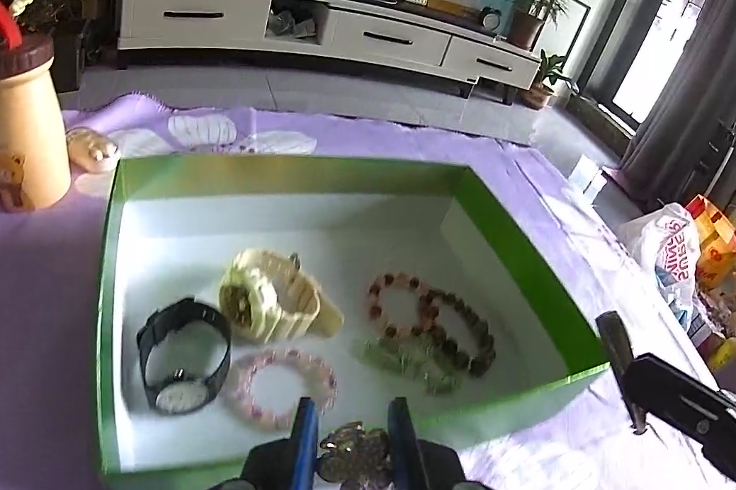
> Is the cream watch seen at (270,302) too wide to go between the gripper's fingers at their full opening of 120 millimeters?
no
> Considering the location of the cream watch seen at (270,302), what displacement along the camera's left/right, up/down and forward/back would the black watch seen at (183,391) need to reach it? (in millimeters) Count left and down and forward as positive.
[-41, -47, +35]
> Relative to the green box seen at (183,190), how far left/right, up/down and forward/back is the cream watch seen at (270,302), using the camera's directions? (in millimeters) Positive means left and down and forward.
[-70, +77, -33]
